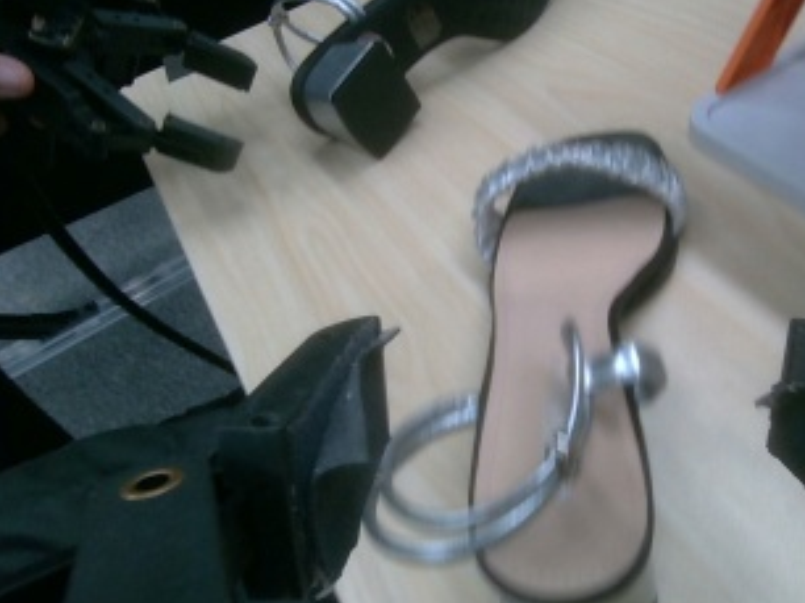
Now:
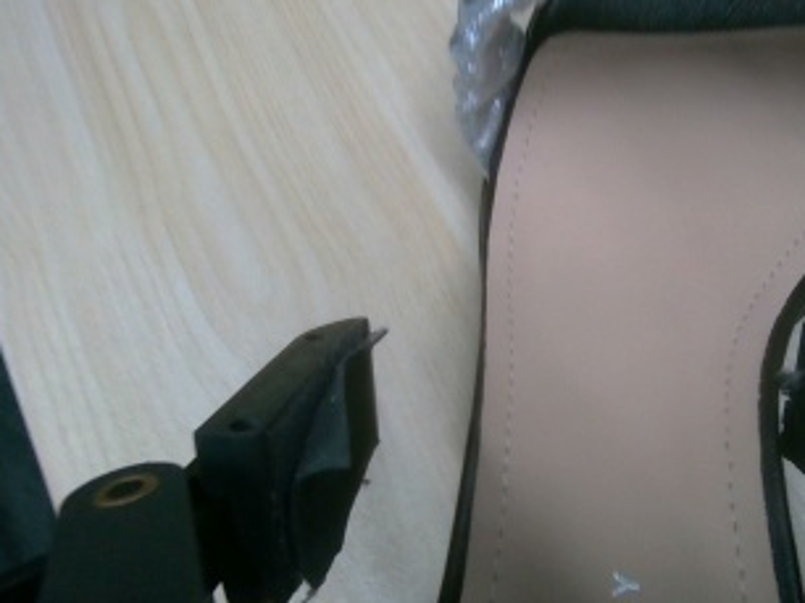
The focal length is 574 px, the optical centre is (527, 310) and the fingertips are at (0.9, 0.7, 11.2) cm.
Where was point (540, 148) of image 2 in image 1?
[514, 255]
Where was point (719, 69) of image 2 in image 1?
[591, 218]
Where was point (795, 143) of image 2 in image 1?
[627, 242]
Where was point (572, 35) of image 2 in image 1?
[523, 211]
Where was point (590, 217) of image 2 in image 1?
[540, 277]
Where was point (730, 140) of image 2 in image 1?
[599, 244]
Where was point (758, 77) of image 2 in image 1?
[608, 219]
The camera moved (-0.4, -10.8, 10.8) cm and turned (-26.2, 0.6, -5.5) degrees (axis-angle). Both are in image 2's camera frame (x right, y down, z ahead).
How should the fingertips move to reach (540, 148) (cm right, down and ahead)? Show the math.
In image 1: (514, 255)
Lens distortion: small
Without the rotation = (514, 255) rotated by (26.2, -0.6, 5.5) degrees = (526, -45)
Parallax in y = -45 - 148 = -193 px
Pixels from centre = -45 - 310 = -355 px
Depth = (focal length × move down - pixels from centre × move ahead) / parallax = (574 × (-10.8) - (-355) × 10.8) / (-193) = (-6199.2 - (-3834)) / (-193) = -2365.2 / (-193) = 12.3 cm
Right of the camera = (x - centre x) × depth / focal length = (540 - 527) × 12.3 / 574 = 0.3 cm
Down from the camera = (y - centre y) × depth / focal length = (148 - 310) × 12.3 / 574 = -3.5 cm
From the fingertips = (right, down, depth) - fingertips = (0.3, -3.5, 12.3) - (0.9, 0.7, 11.2) = (-0.6, -4.2, 1.1) cm
Between the fingers? no
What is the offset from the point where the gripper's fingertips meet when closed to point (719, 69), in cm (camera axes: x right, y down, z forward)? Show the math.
In image 1: (591, 218)
Lens distortion: small
Without the rotation = (591, 218) rotated by (26.2, -0.6, 5.5) degrees = (622, -87)
Parallax in y = -87 - 69 = -156 px
Pixels from centre = -87 - 310 = -397 px
Depth = (focal length × move down - pixels from centre × move ahead) / parallax = (574 × (-10.8) - (-397) × 10.8) / (-156) = (-6199.2 - (-4287.6)) / (-156) = -1911.6 / (-156) = 12.3 cm
Right of the camera = (x - centre x) × depth / focal length = (719 - 527) × 12.3 / 574 = 4.1 cm
Down from the camera = (y - centre y) × depth / focal length = (69 - 310) × 12.3 / 574 = -5.2 cm
From the fingertips = (right, down, depth) - fingertips = (4.1, -5.2, 12.3) - (0.9, 0.7, 11.2) = (3.2, -5.9, 1.1) cm
Between the fingers? no
